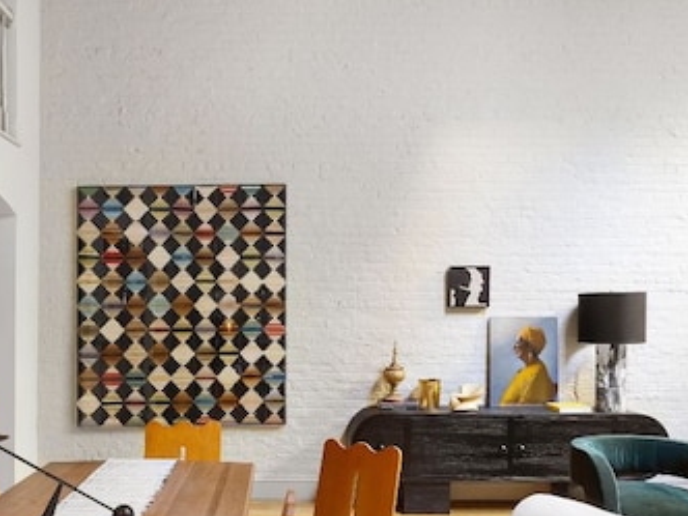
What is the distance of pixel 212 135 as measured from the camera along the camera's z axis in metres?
5.59

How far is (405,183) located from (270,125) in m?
1.05

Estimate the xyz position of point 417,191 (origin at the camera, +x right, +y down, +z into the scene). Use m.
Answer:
(0.51, -0.46, 5.73)

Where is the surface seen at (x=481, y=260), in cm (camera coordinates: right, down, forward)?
(96, 3, 574)

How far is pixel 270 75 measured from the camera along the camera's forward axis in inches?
223

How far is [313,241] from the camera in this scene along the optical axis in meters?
5.62

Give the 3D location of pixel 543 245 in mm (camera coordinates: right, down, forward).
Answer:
(1400, -75, 5801)

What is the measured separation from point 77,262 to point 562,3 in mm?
3918

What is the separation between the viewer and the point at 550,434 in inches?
207

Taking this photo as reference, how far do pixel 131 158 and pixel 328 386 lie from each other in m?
2.17

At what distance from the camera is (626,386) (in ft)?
18.8

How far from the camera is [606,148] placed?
591 cm

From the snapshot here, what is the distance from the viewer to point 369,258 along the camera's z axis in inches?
222

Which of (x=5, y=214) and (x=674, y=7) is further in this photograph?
(x=674, y=7)

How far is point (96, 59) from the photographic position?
5547 millimetres

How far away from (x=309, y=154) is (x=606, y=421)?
8.86 feet

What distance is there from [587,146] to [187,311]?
10.1 feet

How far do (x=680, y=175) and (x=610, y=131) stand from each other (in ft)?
1.94

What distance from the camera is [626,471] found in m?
4.29
